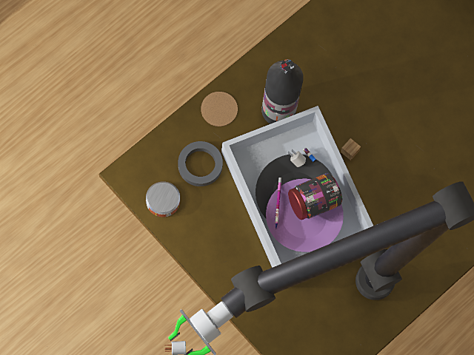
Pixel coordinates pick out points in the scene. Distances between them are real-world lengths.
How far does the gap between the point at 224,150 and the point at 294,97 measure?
0.230 metres

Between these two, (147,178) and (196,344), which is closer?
(147,178)

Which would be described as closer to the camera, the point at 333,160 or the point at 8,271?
the point at 333,160

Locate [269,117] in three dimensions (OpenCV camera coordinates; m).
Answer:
(0.083, -0.151, 3.479)

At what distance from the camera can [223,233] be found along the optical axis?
11.247 feet

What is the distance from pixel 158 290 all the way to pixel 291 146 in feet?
2.494

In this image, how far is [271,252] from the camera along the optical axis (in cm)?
334.1

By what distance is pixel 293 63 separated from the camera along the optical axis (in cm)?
323.4

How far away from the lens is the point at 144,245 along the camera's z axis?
4062 millimetres

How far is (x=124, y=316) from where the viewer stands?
13.113ft

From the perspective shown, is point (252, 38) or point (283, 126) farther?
point (252, 38)

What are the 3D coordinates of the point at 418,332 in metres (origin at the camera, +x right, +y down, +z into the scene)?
(0.529, 0.453, 4.015)

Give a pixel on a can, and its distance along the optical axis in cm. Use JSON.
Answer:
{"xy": [163, 199], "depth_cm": 341.2}

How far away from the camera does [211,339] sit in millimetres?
3030

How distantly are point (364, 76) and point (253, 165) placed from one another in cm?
38.0

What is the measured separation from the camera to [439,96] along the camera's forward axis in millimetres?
3557

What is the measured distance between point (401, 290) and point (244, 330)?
403mm

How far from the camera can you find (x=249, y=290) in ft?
9.900
